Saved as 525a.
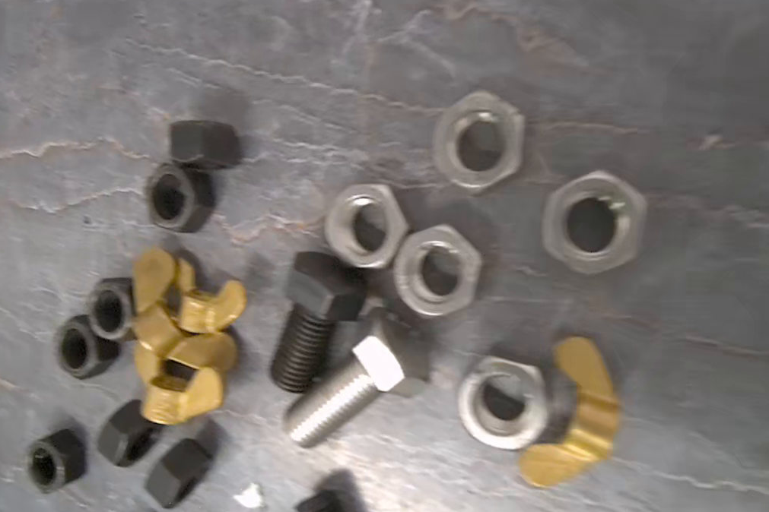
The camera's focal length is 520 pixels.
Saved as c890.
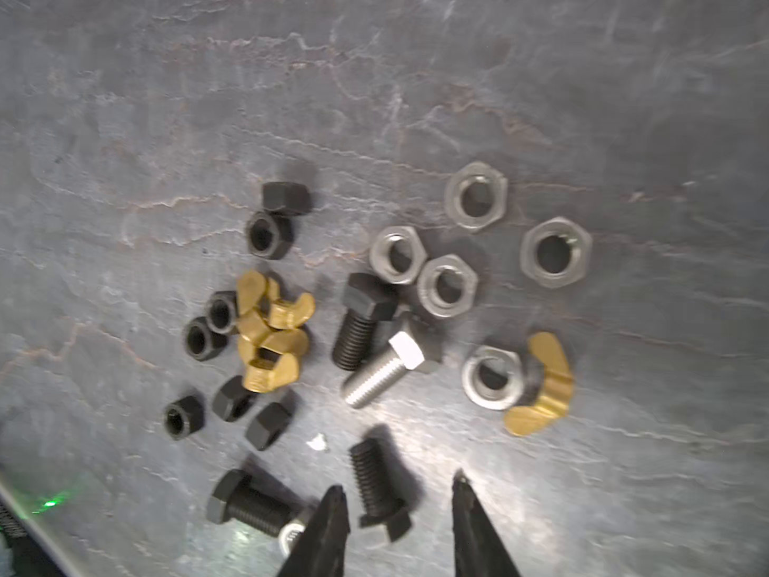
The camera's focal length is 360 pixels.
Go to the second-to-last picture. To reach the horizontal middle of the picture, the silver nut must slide left.
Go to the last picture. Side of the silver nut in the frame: right.
